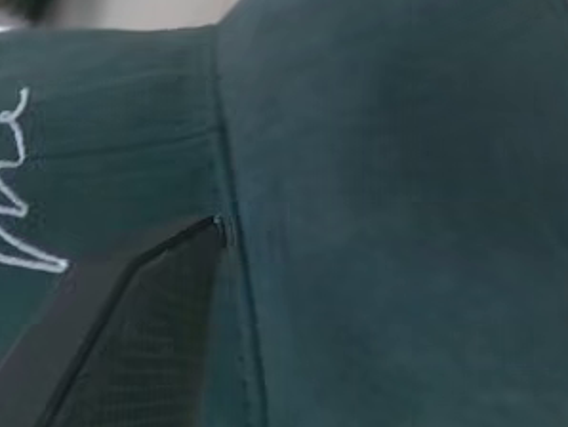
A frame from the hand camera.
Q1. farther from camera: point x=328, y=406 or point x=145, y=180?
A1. point x=145, y=180

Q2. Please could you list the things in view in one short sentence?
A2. There is dark teal fabric with a seam and white cursive-like lettering, a dark gripper finger, and a blurry pale background at the top.

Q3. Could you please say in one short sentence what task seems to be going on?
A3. A dark gripper seems to be touching or reaching for a seam on a piece of fabric.

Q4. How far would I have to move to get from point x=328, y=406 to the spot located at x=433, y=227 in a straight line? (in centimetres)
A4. ~3.6 cm

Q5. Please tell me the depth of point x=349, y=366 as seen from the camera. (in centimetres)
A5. ~13.2 cm

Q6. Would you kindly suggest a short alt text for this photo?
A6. Close-up of dark teal fabric by a gripper

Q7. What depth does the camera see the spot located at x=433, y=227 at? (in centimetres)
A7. ~12.8 cm

